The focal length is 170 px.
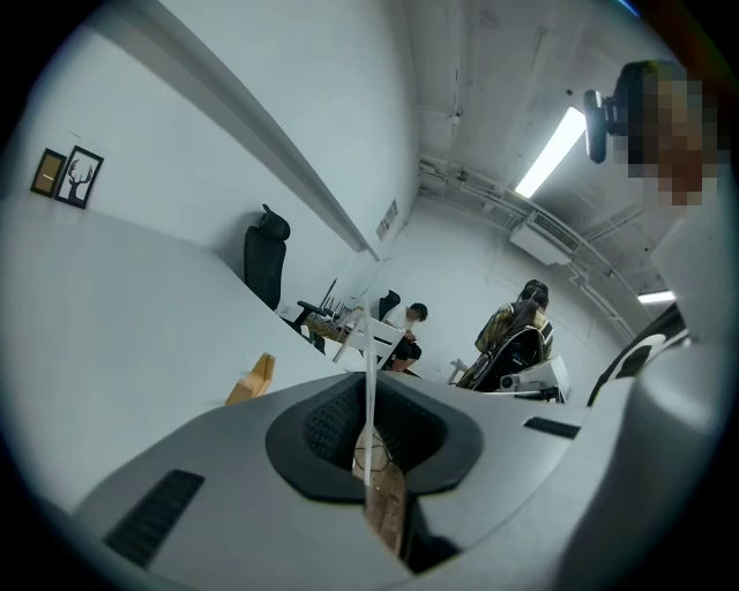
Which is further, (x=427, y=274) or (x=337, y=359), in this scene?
(x=427, y=274)

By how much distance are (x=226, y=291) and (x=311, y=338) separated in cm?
61.4

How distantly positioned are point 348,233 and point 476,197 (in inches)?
81.05

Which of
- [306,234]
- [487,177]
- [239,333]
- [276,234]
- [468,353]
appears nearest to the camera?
[239,333]

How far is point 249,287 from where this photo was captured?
0.767m

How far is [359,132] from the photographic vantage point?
3.238 ft

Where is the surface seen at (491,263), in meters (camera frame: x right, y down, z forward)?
(1.893, -0.443, 2.342)

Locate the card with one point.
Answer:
(370, 357)

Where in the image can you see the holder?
[254, 378]

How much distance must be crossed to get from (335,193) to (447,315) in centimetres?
218.9

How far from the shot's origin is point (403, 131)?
135.9 centimetres

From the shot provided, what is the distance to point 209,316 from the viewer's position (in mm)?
337

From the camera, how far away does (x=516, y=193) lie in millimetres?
1429

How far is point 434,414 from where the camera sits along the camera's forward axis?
0.068m

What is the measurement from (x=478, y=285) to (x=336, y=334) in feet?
7.060

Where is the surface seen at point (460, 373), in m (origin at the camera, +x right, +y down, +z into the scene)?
(1.366, 1.201, 2.281)

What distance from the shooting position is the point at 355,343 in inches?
40.30

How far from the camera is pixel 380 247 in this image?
2.413m

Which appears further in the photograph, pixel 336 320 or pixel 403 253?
pixel 403 253
